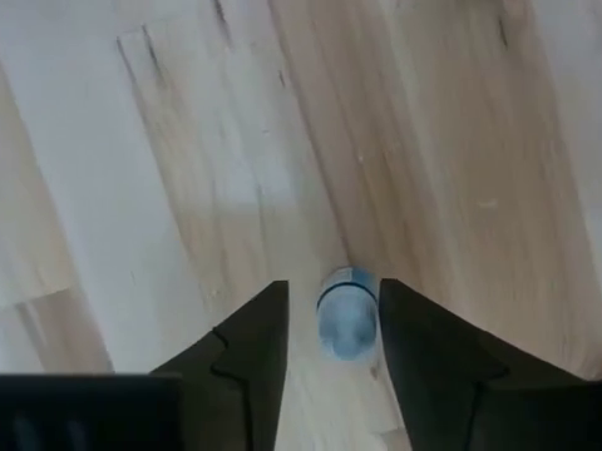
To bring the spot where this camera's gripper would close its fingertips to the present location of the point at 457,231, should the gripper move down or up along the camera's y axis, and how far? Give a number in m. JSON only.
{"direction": "up", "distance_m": 0.018}

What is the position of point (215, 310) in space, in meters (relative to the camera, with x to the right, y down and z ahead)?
(-0.031, 0.031, 0.147)

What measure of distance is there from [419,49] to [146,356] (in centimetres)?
14.5

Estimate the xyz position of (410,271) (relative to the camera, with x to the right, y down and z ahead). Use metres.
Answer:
(0.037, 0.016, 0.139)

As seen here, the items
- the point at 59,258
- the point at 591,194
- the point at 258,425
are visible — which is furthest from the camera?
the point at 59,258

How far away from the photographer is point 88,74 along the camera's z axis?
0.142m

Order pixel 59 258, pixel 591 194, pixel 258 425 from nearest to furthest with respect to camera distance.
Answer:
pixel 258 425, pixel 591 194, pixel 59 258

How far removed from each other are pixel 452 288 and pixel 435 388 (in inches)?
2.85

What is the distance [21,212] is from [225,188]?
79mm

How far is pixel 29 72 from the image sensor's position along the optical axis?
0.143 metres

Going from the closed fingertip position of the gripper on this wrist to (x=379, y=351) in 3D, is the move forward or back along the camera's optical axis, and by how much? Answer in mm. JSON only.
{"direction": "forward", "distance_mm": 34}

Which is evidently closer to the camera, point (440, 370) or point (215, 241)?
point (440, 370)

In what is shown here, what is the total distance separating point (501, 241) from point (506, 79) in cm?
5.2

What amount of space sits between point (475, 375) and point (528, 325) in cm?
9.3

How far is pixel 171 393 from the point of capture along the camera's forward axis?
36mm

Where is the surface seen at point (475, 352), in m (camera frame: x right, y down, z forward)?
(0.029, 0.021, 0.066)

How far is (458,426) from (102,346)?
13.6 centimetres

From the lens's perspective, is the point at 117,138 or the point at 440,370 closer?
the point at 440,370

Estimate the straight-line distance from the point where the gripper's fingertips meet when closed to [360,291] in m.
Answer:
0.007

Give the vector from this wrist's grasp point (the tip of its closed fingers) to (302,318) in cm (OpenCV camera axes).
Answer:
(-0.9, 1.3, 3.5)

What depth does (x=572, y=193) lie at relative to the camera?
0.131 metres

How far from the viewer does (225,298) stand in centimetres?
14.6

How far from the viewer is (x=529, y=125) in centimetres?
13.0

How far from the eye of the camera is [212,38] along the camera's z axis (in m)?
0.136

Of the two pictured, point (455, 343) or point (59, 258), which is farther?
point (59, 258)

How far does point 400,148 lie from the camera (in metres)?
0.135

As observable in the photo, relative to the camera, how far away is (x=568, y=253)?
134 millimetres
